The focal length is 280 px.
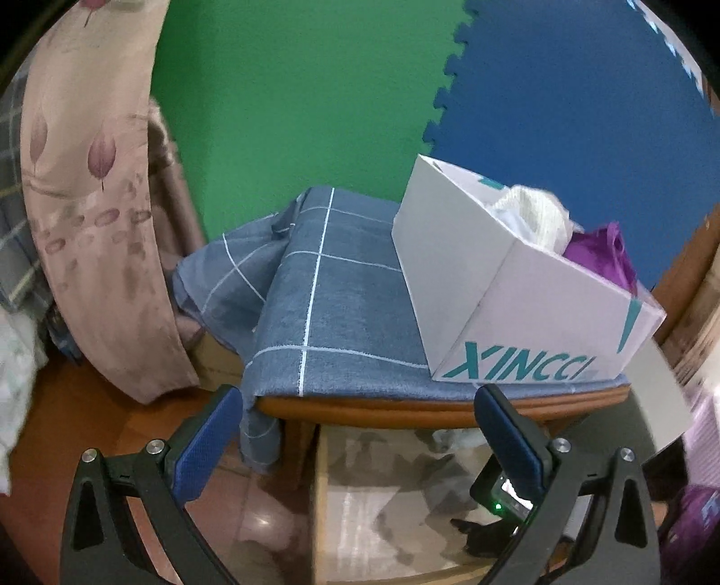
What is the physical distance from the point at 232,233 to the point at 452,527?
61.7 cm

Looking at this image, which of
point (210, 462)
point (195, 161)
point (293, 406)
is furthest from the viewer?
point (195, 161)

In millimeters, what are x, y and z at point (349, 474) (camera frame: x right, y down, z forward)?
(-12, 222, 318)

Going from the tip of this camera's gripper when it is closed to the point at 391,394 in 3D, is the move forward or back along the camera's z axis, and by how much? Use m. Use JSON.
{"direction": "forward", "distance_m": 0.037}

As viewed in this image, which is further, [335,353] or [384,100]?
[384,100]

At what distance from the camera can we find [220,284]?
16.83 inches

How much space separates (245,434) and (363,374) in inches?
5.42

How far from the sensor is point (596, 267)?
201 millimetres

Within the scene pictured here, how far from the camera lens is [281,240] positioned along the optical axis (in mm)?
446

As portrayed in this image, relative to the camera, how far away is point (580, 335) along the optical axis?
0.532 feet

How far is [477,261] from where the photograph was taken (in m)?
0.15

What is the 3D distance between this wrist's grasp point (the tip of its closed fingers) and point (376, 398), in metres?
0.04

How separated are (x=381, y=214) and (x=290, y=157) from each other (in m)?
0.24

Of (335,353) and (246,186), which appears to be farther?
(246,186)

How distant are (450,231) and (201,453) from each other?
19.4 cm

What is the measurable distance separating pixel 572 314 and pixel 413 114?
1.487 feet

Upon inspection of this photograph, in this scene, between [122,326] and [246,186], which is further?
[246,186]

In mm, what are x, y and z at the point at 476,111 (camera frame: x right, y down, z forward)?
(221, -365, 391)

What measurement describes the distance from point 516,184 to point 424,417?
52.8cm

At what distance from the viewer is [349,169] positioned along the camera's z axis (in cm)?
49.1

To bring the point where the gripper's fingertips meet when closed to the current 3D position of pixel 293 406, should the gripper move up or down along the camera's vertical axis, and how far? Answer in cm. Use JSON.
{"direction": "down", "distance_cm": 2.9}

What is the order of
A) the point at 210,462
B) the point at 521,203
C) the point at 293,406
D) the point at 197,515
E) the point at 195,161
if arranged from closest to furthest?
1. the point at 210,462
2. the point at 293,406
3. the point at 521,203
4. the point at 197,515
5. the point at 195,161

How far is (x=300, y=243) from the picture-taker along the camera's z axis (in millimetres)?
288

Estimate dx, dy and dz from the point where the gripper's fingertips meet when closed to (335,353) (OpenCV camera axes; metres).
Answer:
(-0.015, -0.003, 0.050)

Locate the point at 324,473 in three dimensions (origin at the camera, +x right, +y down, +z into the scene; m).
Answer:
(-0.036, 0.178, 0.255)

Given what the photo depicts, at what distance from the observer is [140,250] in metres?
0.38

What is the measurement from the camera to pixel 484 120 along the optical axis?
39.9cm
